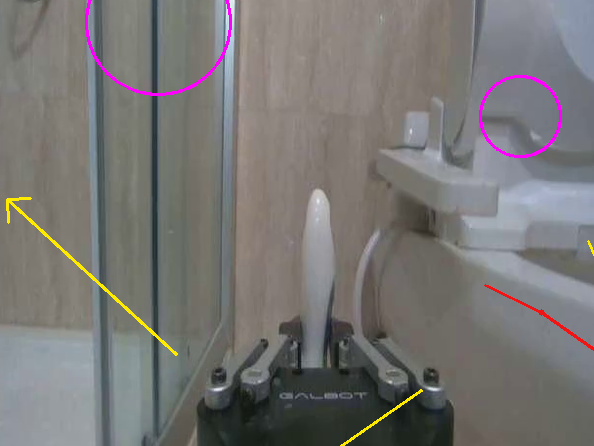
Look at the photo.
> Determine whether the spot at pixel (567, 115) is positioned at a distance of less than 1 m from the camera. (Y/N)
Y
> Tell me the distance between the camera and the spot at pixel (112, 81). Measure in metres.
The camera is 0.316 m from the spot at pixel (112, 81).
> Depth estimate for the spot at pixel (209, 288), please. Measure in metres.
0.651 m from the camera.
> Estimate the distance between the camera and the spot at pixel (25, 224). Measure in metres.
Estimated at 0.700 m.
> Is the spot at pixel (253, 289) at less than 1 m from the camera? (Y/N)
Y
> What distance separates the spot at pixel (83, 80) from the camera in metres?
Depth: 0.713 m.
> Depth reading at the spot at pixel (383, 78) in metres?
0.689 m, roughly.
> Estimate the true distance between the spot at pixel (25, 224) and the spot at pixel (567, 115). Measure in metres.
It's about 1.028 m.
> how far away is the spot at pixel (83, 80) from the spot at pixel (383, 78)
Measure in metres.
It's about 0.671 m.
